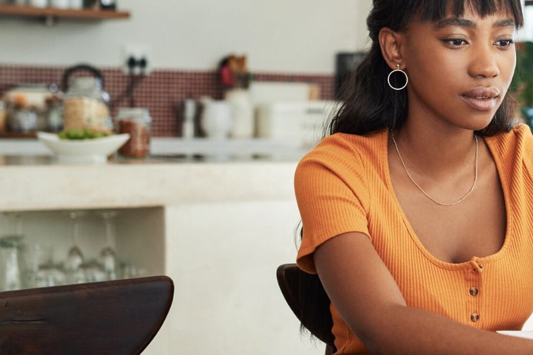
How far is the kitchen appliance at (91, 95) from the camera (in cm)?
299.0
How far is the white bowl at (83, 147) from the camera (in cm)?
269.3
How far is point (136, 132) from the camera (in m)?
3.057
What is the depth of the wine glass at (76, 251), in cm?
258.0
